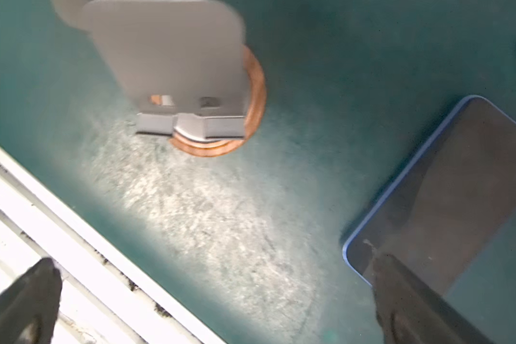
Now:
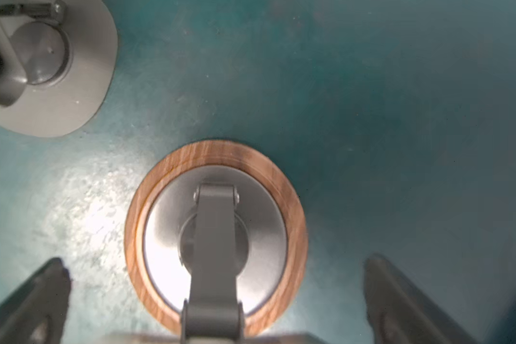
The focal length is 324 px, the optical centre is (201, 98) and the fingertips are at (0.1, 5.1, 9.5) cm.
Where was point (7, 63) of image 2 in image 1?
out of view
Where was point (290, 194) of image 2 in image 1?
[254, 65]
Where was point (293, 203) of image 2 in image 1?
[255, 69]
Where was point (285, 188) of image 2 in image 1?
[251, 61]
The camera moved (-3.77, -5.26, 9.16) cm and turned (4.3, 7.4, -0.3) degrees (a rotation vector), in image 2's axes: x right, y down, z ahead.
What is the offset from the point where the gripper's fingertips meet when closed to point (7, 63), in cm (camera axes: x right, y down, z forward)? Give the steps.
Same point in image 1: out of view, so can't triangulate
Depth by eye ≈ 11.6 cm
Right of the camera = (x - centre x) * depth / focal length = (7 - 201) * 11.6 / 324 = -6.9 cm
Down from the camera = (y - centre y) * depth / focal length = (63 - 98) * 11.6 / 324 = -1.3 cm
From the fingertips = (right, down, depth) - fingertips = (-6.9, -1.3, 11.6) - (0.1, 5.1, 9.5) = (-7.0, -6.4, 2.1) cm
Would closing now pinch that exact spot? no
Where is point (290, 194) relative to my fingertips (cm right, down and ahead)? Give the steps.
Same point in image 1: (254, 65)
Lens distortion: small, but non-square pixels can throw off triangulation
Depth by eye ≈ 16.6 cm
Right of the camera ≈ 4.6 cm
Down from the camera ≈ 4.6 cm
From the fingertips = (right, down, depth) - fingertips = (4.6, 4.6, 16.6) - (0.1, 5.1, 9.5) = (4.5, -0.5, 7.1) cm
Would closing now pinch that exact spot? no
